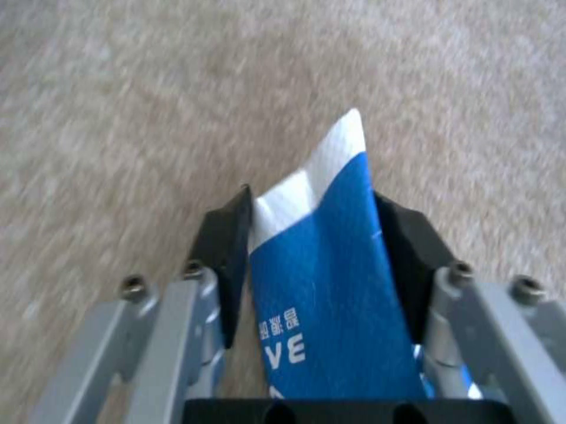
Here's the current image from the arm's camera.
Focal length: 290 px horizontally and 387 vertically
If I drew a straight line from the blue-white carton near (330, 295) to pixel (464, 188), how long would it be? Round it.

Approximately 13 cm.

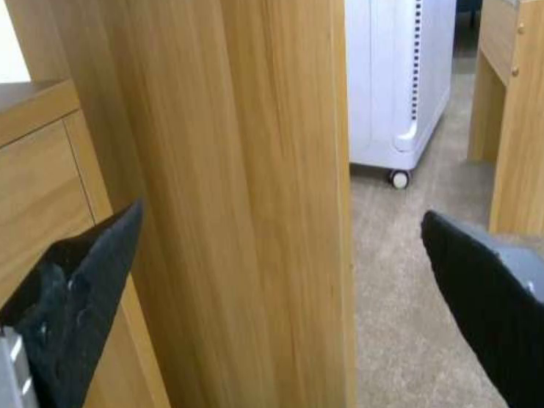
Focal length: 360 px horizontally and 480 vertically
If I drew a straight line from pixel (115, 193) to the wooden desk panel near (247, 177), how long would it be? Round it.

Approximately 20 cm.

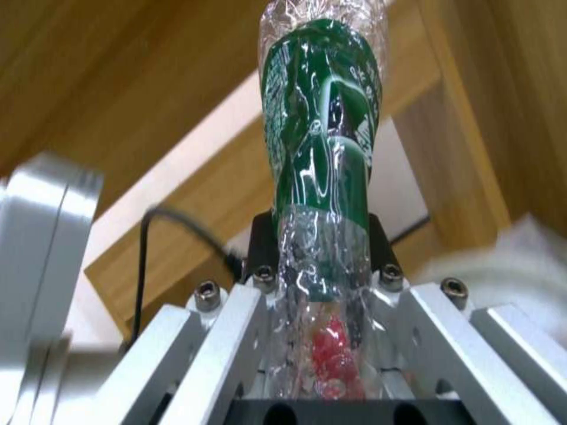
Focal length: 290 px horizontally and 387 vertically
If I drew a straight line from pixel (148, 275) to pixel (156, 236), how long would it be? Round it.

Approximately 5 cm.

